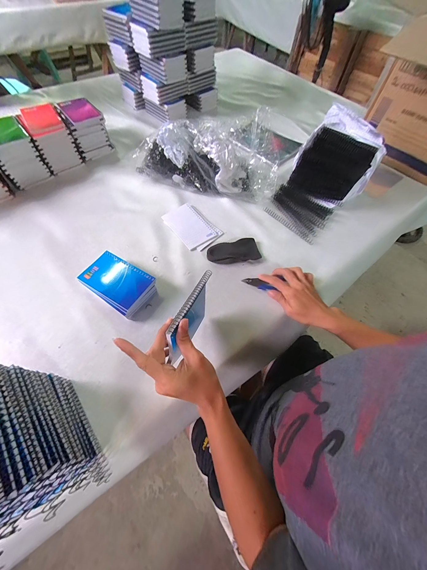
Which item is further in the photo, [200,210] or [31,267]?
[200,210]

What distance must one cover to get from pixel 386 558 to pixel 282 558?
4.81 inches

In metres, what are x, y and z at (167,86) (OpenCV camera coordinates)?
(-0.143, -0.620, 0.710)

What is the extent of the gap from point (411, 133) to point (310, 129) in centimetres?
29.8

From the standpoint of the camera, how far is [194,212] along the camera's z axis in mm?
578

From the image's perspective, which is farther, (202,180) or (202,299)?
(202,180)

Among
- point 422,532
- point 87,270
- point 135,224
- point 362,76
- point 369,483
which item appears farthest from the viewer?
point 362,76

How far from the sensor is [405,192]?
0.67 meters

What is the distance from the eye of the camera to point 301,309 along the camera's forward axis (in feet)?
1.38

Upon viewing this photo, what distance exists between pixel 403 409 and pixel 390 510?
84 mm

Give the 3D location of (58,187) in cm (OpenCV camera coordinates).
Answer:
(-41.6, -26.0, 60.8)

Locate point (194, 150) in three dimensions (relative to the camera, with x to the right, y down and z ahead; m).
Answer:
(-0.045, -0.315, 0.535)

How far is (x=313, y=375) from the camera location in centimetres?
33.4

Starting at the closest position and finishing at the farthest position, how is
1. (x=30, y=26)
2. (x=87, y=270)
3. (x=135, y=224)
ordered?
(x=87, y=270), (x=135, y=224), (x=30, y=26)

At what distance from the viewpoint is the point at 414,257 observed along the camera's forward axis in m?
1.49

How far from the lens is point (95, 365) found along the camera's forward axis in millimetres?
387

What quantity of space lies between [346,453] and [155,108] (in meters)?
0.99

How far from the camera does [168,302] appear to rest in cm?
45.8

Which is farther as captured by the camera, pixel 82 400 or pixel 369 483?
pixel 82 400

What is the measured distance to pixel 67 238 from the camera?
0.52 m

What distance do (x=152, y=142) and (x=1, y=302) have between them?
1.555 ft

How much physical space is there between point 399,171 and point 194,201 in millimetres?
653

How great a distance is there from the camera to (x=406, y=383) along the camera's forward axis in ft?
0.73
